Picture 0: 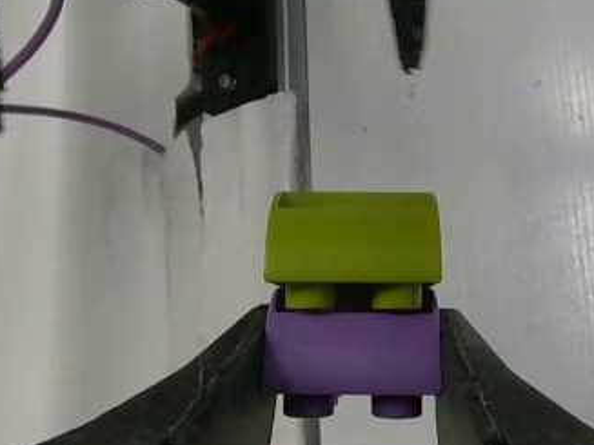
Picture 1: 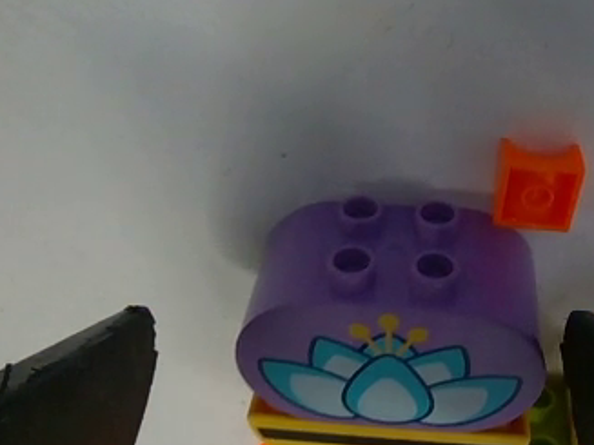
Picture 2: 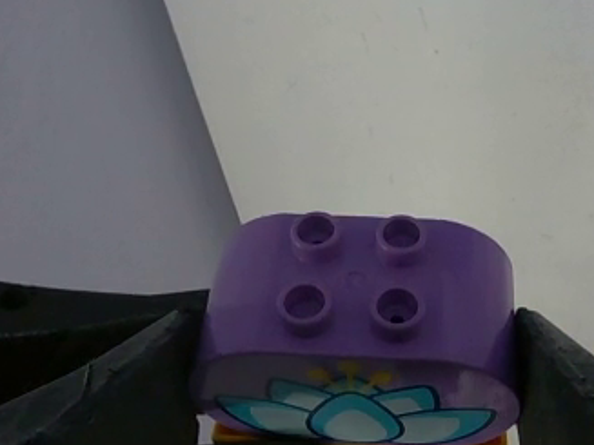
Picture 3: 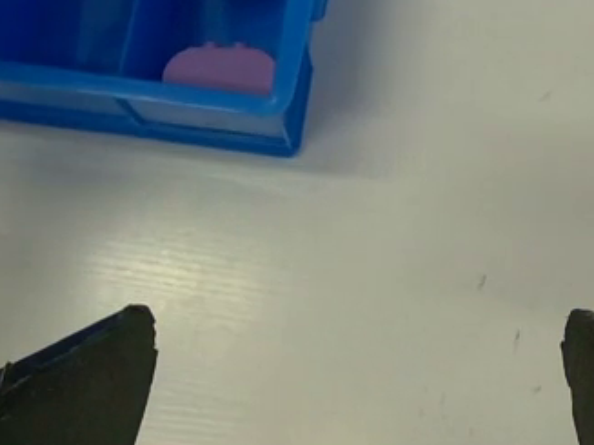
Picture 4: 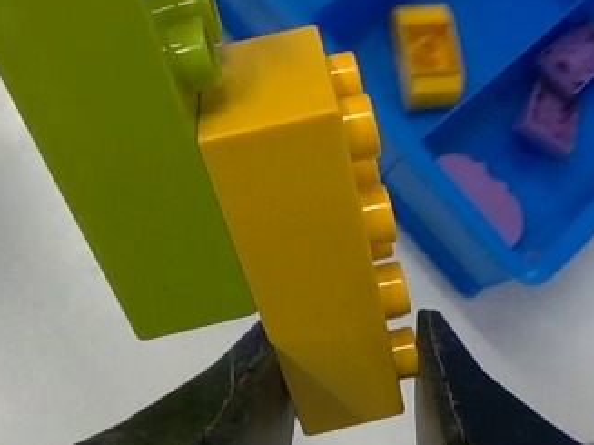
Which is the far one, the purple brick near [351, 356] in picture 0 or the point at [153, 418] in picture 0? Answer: The purple brick near [351, 356] in picture 0, by depth.
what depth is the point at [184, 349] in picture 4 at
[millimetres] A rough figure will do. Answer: The camera is 378 mm from the point at [184, 349] in picture 4.
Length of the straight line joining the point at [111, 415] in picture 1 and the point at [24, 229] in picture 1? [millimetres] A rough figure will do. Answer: Best guess: 67 mm.
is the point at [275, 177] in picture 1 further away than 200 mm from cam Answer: no
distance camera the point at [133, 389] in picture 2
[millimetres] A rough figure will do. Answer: The camera is 111 mm from the point at [133, 389] in picture 2.
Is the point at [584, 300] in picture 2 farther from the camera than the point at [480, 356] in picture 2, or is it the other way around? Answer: The point at [584, 300] in picture 2 is farther.
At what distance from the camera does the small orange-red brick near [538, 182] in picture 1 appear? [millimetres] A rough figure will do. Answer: 136 mm from the camera.
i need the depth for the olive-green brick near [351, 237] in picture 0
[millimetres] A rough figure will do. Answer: I'd say 127 mm.
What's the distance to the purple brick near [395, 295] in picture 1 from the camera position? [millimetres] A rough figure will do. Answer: Close to 135 mm.
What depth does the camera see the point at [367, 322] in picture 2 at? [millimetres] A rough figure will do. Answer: Somewhere near 122 mm.
